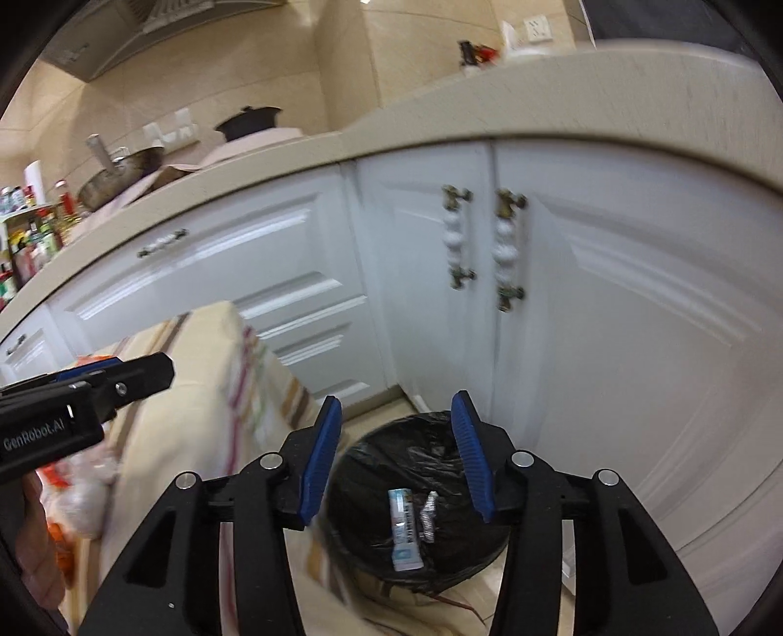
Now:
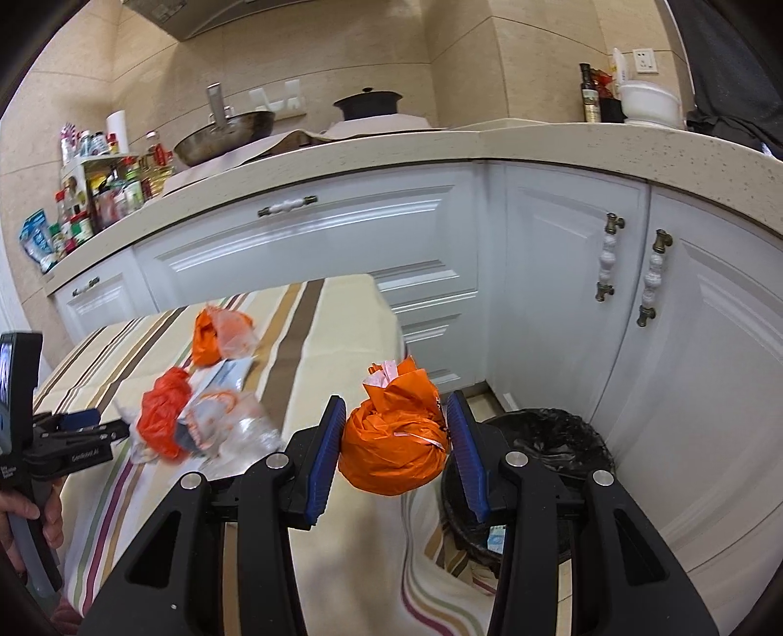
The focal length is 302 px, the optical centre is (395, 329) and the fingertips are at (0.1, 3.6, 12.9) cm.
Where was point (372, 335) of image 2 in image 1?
[200, 369]
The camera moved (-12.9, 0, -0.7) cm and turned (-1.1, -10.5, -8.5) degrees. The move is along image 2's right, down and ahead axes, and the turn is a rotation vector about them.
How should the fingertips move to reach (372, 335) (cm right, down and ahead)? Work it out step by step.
Same point in image 1: (200, 369)
Lens distortion: too large to triangulate
Estimated depth: about 30.9 cm
Right of the camera = (x - centre x) * depth / focal length = (372 - 395) * 30.9 / 302 = -2.4 cm
Down from the camera = (y - centre y) * depth / focal length = (335 - 329) * 30.9 / 302 = 0.6 cm
From the fingertips = (right, down, depth) - fingertips = (-2.4, 0.6, 30.9) - (0.1, 3.6, 12.9) = (-2.5, -3.0, 18.0) cm
Between the fingers? no
